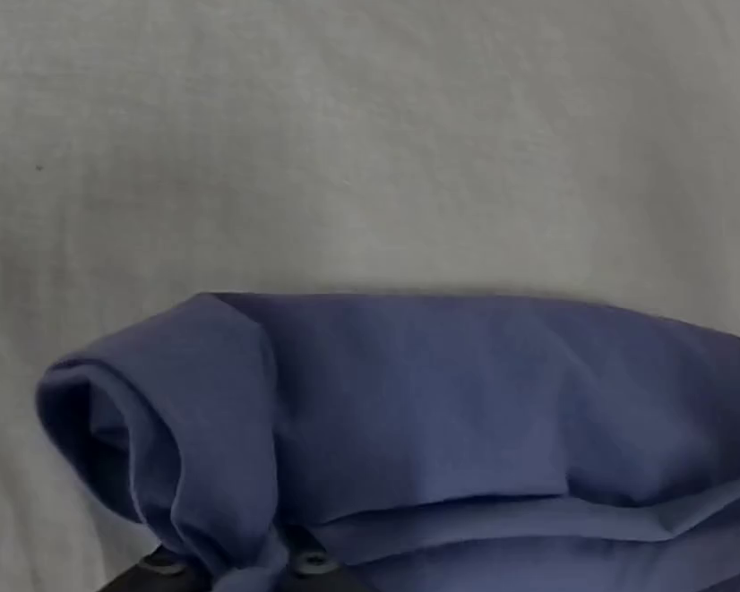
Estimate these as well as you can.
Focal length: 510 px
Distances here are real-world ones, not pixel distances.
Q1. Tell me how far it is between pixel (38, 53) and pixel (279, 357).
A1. ~125 millimetres

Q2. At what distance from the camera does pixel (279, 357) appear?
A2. ~127 millimetres

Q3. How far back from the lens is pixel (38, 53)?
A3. ~126 millimetres

